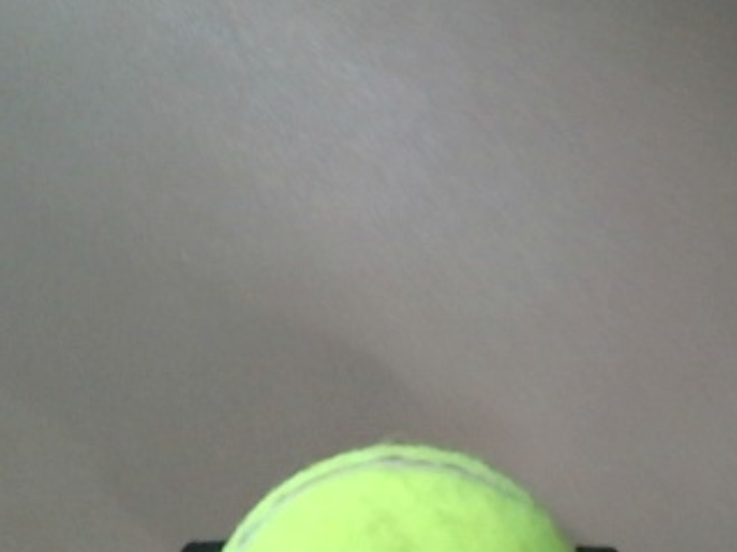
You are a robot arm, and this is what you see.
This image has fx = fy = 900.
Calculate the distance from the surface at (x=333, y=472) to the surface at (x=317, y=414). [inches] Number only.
3.1
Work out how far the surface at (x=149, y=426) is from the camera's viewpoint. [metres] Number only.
0.230
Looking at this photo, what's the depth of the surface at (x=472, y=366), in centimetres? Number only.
21.5
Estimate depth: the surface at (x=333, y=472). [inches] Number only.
5.6
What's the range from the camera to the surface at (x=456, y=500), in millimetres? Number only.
137
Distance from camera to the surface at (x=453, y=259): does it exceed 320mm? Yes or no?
No
